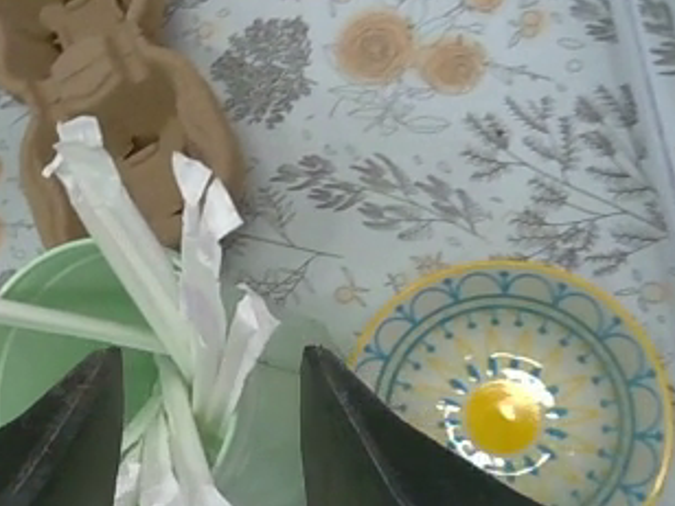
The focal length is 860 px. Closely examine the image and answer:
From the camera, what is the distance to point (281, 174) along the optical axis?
1.454 ft

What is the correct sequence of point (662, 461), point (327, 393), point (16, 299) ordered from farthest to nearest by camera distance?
point (662, 461), point (16, 299), point (327, 393)

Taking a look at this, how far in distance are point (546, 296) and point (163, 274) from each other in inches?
6.33

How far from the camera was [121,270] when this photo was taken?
0.27 meters

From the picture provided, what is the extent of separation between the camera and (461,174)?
1.377ft

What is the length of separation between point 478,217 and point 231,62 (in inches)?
6.25

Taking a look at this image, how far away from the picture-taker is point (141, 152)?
1.454 ft

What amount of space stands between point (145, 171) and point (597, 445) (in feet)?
0.81

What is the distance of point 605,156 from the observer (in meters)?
0.41

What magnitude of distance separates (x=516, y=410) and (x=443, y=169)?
11.8cm

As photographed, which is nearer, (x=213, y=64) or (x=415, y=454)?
(x=415, y=454)

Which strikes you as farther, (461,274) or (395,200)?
(395,200)

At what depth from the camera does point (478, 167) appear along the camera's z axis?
1.372 ft

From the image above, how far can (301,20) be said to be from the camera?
46.0 cm

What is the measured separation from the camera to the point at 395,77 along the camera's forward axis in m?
0.44

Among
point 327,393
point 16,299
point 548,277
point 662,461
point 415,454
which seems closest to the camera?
point 415,454

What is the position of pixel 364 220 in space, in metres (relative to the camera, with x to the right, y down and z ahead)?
(0.012, -0.016, 0.427)

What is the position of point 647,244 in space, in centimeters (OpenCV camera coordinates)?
(13.2, -0.4, 39.3)

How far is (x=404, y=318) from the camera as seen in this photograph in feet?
1.20

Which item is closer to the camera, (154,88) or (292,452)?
(292,452)

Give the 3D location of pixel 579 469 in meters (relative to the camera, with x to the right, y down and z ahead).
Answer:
(0.097, 0.089, 0.366)

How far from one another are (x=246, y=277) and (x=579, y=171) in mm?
165

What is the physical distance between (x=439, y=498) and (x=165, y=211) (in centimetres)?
36.2
